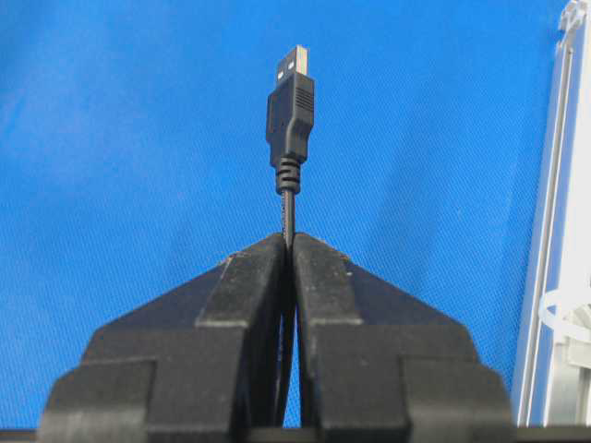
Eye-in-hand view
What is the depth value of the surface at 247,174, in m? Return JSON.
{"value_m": 0.244}

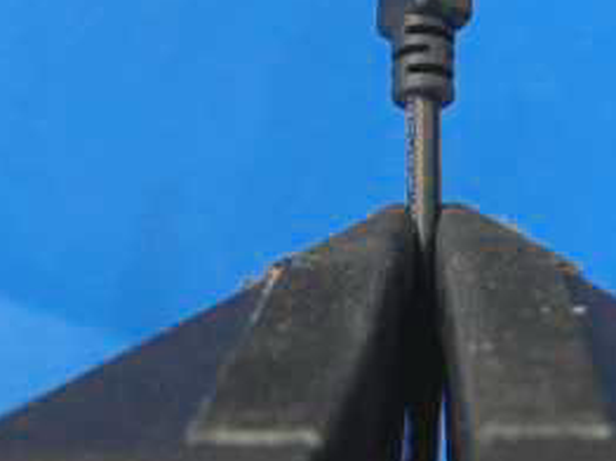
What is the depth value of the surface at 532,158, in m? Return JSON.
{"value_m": 0.232}

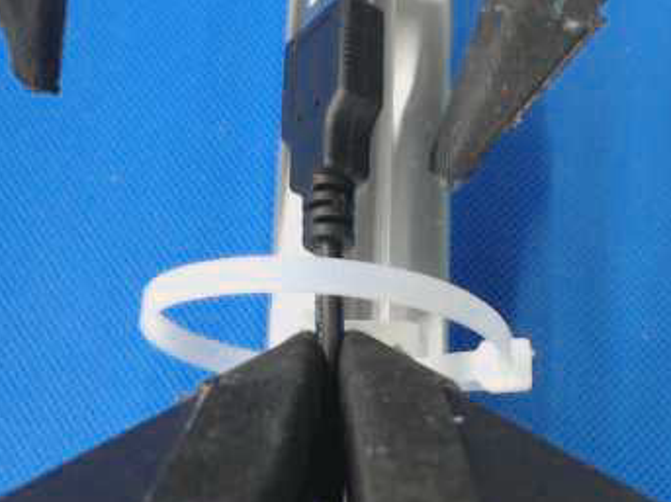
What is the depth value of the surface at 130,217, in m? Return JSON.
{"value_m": 0.239}

